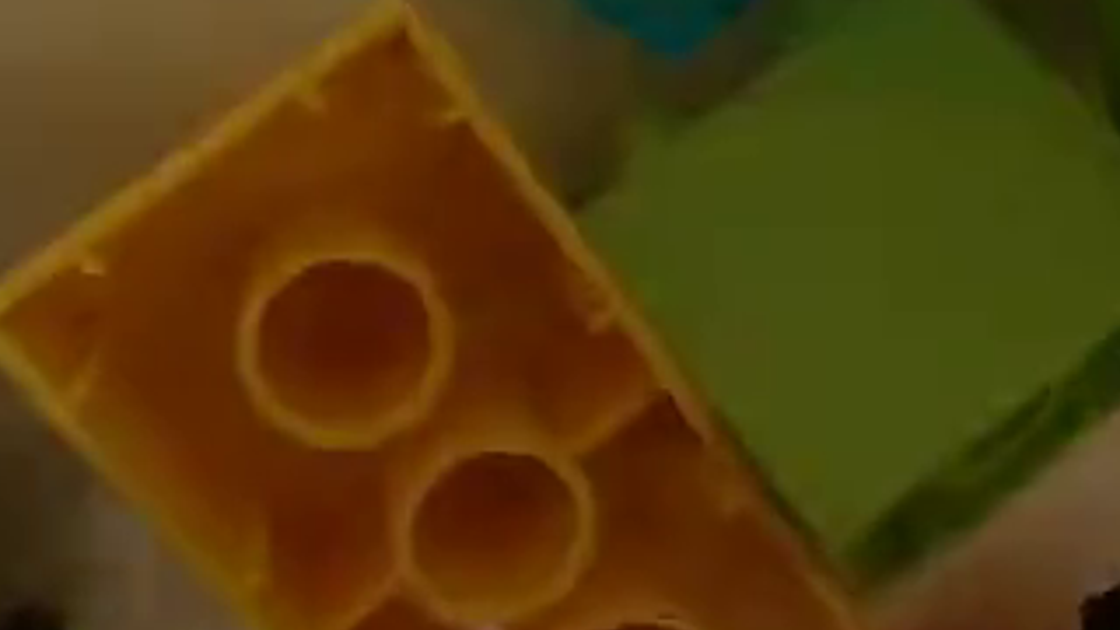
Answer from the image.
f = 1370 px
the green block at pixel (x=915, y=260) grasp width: 1.3 in
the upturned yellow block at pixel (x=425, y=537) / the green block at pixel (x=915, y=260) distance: 1.5 in
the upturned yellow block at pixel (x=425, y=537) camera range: 3.6 in
